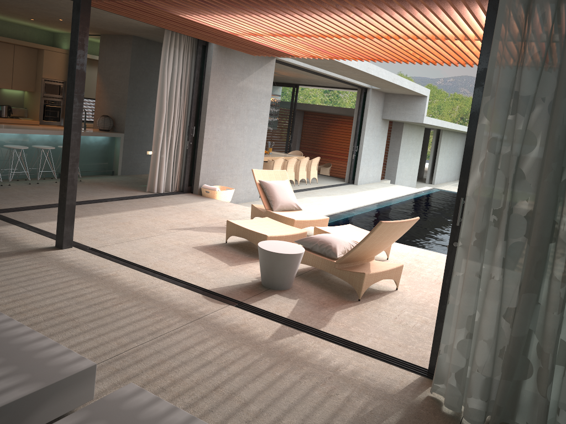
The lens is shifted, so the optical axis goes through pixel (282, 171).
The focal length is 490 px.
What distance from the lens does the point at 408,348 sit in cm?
385

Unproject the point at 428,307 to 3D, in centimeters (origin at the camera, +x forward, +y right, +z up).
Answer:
(481, 144, -134)

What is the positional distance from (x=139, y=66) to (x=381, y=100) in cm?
942

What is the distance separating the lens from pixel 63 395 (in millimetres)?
2431

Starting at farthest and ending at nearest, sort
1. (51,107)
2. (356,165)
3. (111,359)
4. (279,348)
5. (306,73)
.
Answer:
(356,165)
(306,73)
(51,107)
(279,348)
(111,359)

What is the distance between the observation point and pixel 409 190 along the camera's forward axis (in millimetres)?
16971

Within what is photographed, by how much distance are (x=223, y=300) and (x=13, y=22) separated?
9229mm

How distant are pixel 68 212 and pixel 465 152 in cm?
397

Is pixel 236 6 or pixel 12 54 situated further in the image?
pixel 12 54

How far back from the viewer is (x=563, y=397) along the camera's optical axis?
2678 mm

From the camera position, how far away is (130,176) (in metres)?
10.4

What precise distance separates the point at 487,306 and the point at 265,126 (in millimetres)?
8516

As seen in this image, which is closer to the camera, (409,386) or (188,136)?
(409,386)

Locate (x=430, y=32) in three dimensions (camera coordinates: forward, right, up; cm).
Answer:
(529, 159, 150)

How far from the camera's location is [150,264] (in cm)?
507

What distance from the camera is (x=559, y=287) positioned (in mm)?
2638

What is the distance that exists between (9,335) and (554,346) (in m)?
3.02

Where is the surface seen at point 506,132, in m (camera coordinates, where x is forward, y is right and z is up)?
(2.89, 1.32, 0.23)

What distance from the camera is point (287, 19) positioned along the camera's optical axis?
5.65 meters

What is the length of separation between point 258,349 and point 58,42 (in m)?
10.3

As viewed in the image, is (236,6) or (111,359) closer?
(111,359)

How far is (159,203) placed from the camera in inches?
321

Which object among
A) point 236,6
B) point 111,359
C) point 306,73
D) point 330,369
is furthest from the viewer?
point 306,73
